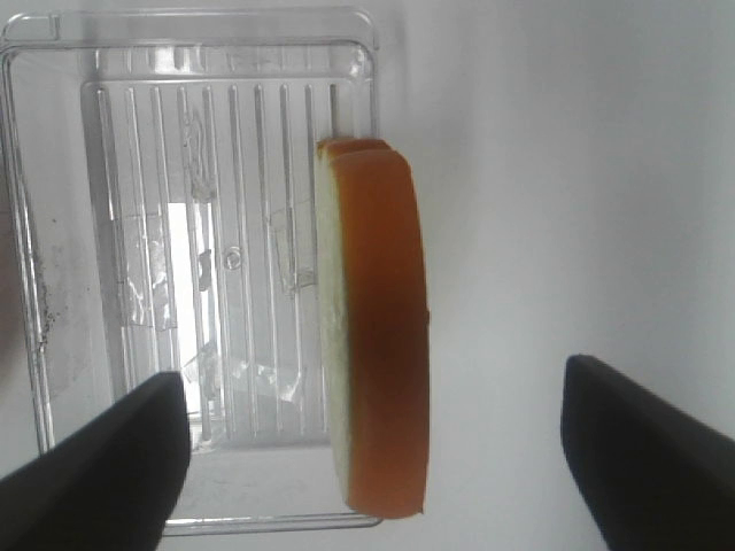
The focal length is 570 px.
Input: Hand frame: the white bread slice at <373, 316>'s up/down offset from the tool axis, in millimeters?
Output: up by 14
